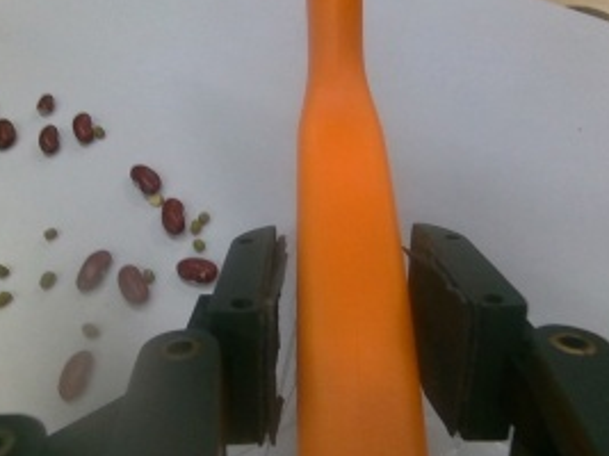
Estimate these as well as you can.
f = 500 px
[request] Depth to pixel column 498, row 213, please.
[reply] 190 mm
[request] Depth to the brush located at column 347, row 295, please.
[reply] 80 mm
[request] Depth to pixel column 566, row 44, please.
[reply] 245 mm
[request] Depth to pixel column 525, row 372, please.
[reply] 65 mm
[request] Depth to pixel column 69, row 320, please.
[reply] 166 mm
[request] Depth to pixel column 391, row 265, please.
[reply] 82 mm
